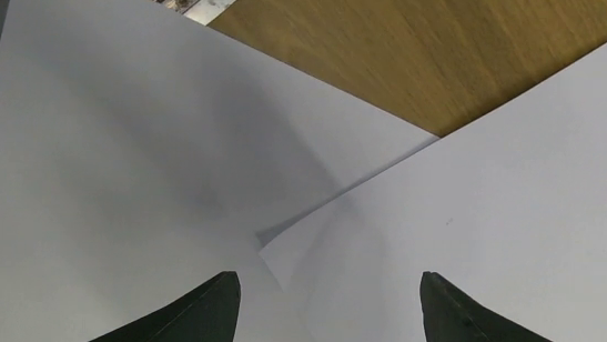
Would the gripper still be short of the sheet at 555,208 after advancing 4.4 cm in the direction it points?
Yes
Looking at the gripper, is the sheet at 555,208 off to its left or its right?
right
